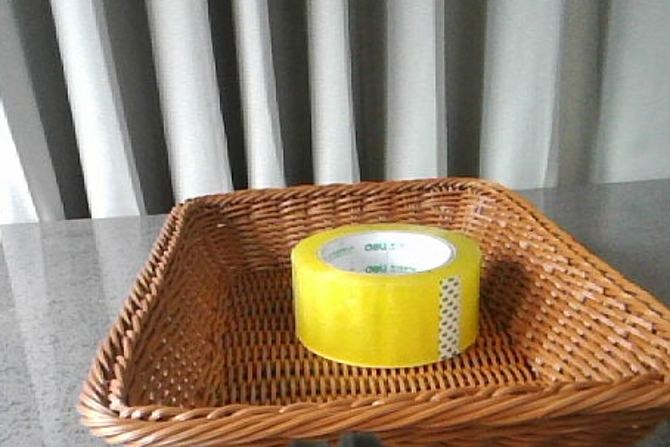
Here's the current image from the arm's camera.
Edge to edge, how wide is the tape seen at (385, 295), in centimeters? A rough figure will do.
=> I'd say 10 cm.
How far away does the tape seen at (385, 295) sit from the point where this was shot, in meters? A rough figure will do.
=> 0.37 m or so.
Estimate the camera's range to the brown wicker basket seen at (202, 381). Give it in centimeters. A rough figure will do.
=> The camera is 37 cm from the brown wicker basket seen at (202, 381).
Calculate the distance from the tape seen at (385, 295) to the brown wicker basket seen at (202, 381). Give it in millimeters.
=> The distance is about 104 mm.
